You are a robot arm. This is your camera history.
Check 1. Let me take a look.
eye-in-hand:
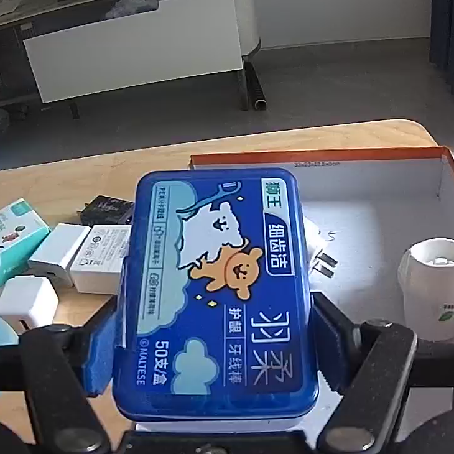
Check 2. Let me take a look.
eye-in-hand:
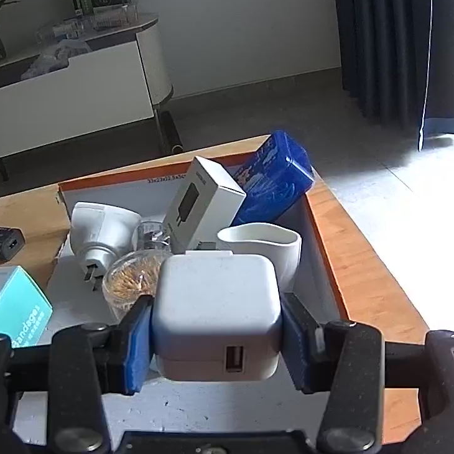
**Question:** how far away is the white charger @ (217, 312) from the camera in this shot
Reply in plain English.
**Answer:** 11.6cm or so.

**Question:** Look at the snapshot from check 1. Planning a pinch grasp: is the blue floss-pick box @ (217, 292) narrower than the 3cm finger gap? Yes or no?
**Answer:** No

